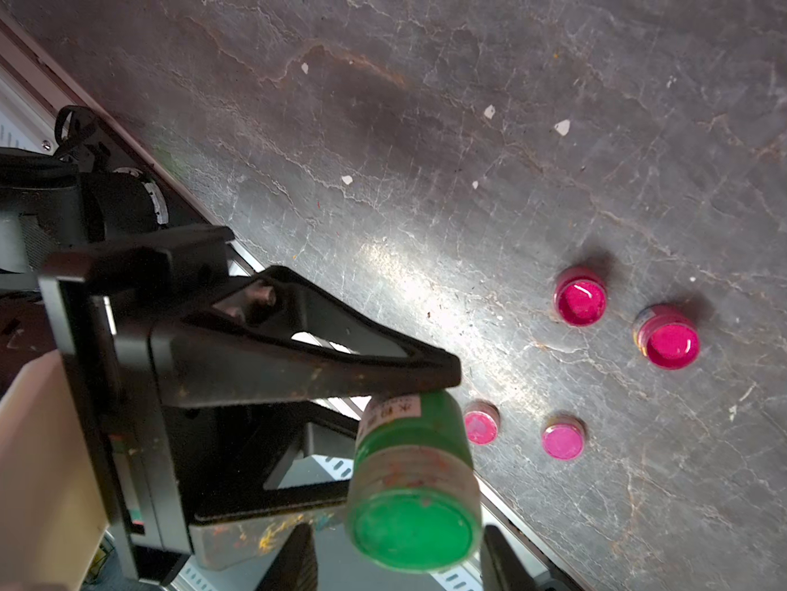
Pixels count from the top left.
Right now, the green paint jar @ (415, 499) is 17 millimeters from the gripper tips.
